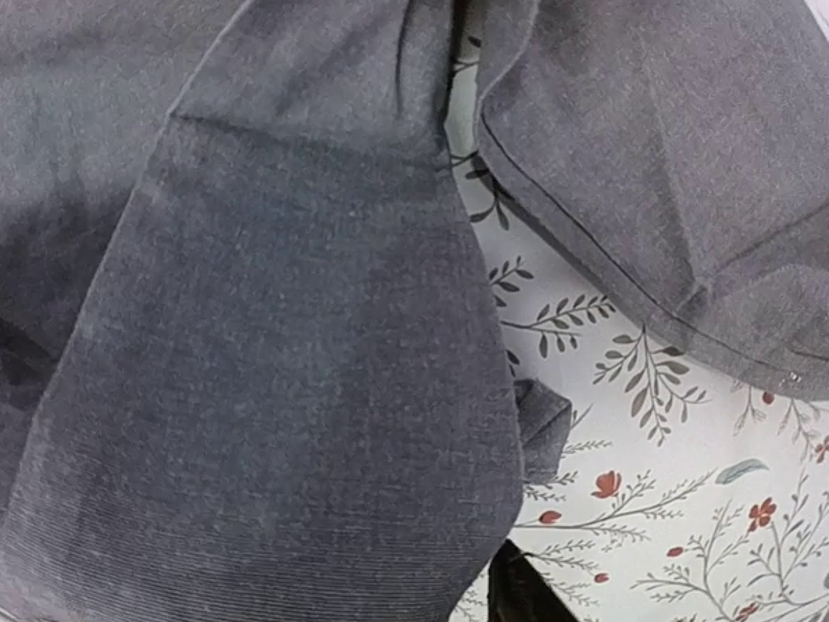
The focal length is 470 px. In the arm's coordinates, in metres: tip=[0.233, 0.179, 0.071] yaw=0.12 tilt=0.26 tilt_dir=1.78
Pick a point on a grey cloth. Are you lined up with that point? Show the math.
Grey cloth: at (654, 122)
Spot straight below the gripper: (395, 444)
Offset right in the picture ≈ 0.089 m
Offset up in the picture ≈ 0.107 m
Picture right, in the arm's axes = (cos(yaw), sin(yaw)) = (cos(0.12), sin(0.12)) = (0.993, 0.120)
Picture up, in the arm's axes = (-sin(yaw), cos(yaw)) = (-0.120, 0.993)
Move = offset right × picture right + offset up × picture up = 0.089 × (0.993, 0.120) + 0.107 × (-0.120, 0.993) = (0.076, 0.117) m
Goal = tip + move = (0.233, 0.179) + (0.076, 0.117) = (0.309, 0.296) m
Length of the move = √(0.076² + 0.117²) = 0.140 m
Lined up (within 0.02 m)? 0.140 ≥ 0.02, so no
